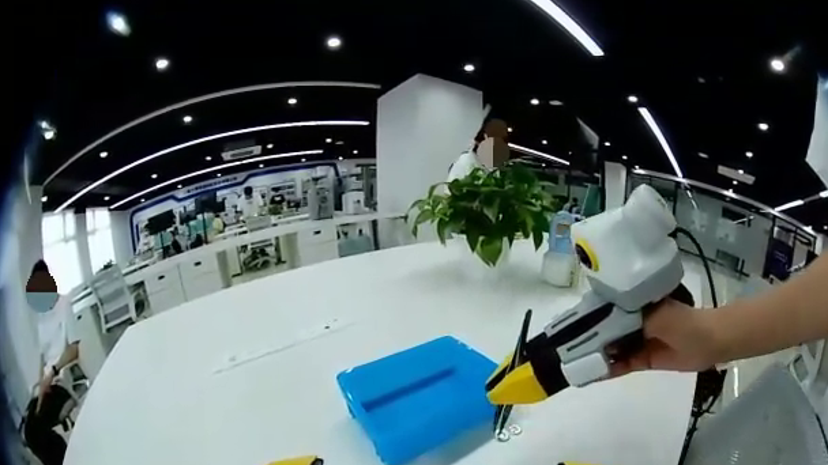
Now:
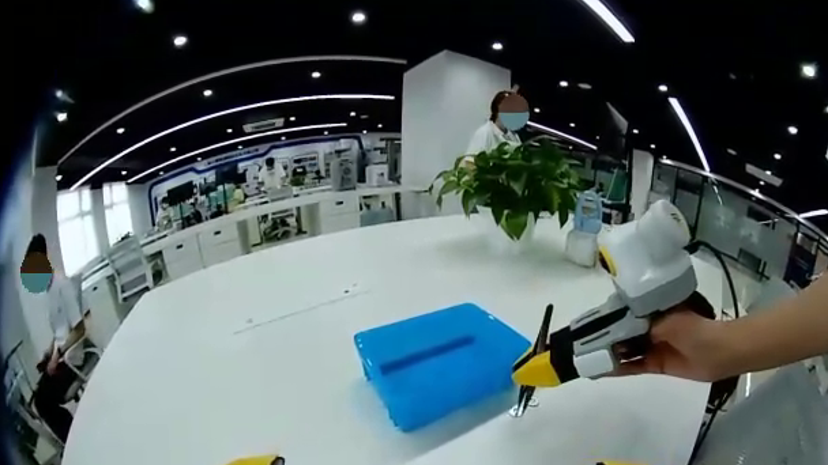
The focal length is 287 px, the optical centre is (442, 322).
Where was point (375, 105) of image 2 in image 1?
[350, 131]
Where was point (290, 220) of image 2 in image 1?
[269, 250]
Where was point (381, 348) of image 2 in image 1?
[365, 385]
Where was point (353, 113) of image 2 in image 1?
[329, 140]
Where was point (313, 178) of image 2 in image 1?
[291, 207]
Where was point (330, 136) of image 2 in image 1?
[306, 163]
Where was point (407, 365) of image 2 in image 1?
[390, 400]
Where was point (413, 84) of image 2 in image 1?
[387, 109]
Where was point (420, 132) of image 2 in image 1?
[394, 156]
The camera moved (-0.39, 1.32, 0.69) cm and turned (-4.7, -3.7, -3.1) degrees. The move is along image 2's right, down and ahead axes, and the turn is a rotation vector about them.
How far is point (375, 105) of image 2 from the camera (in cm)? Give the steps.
Match in image 1: (350, 131)
Lens distortion: too large to triangulate
Estimated depth: about 422.3 cm
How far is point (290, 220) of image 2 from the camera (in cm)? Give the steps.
Match in image 1: (269, 250)
Lens distortion: too large to triangulate
Estimated depth: about 409.5 cm
